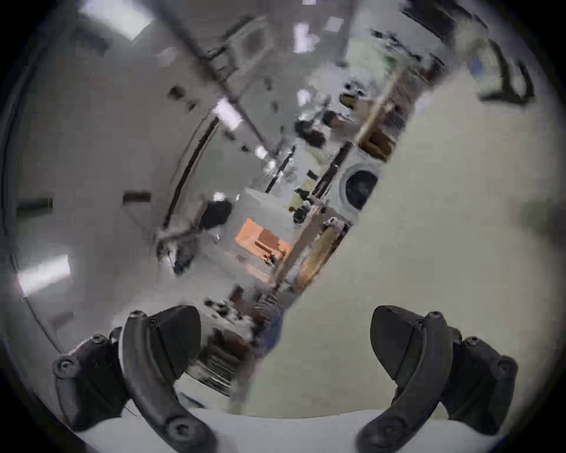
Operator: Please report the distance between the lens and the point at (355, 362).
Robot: The camera is 26.7 cm from the point at (355, 362).
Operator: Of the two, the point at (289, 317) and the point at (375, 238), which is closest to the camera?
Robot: The point at (375, 238) is the nearer one.
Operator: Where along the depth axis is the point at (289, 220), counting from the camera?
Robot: Depth: 637.7 cm.
